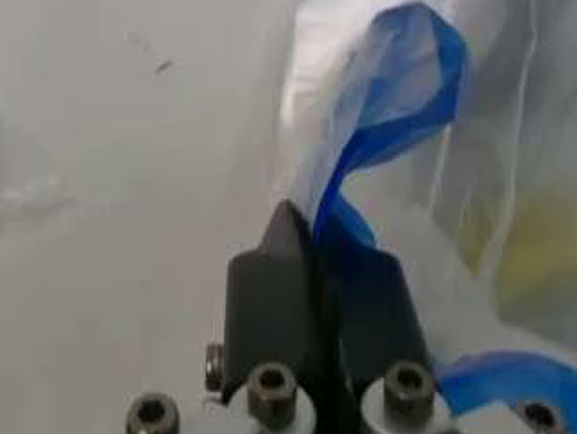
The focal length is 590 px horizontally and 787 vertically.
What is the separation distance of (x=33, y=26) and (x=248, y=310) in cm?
31.8

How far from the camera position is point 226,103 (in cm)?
41.3

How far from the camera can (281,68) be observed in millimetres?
413

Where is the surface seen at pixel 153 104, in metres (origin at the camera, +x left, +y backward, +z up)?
(0.093, -0.403, 0.058)

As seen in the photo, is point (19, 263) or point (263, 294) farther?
point (19, 263)

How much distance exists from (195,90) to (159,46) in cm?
3.3

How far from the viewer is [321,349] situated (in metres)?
0.103

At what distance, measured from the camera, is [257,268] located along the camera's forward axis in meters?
0.116

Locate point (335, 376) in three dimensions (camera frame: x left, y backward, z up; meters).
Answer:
(-0.008, -0.098, -0.020)

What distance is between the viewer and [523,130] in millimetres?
399

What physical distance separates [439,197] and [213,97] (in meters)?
0.161

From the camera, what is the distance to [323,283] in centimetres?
11.5

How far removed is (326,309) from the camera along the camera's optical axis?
0.361 ft

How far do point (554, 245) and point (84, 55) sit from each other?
1.107 ft

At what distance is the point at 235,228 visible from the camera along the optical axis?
450mm

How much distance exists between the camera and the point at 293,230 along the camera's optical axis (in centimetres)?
12.7

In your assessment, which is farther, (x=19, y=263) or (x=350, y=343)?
(x=19, y=263)

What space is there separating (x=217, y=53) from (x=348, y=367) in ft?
1.067

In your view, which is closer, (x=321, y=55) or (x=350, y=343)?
(x=350, y=343)

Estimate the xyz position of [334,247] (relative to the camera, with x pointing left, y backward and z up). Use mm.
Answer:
(-9, -123, -5)

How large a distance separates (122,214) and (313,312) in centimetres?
34.2
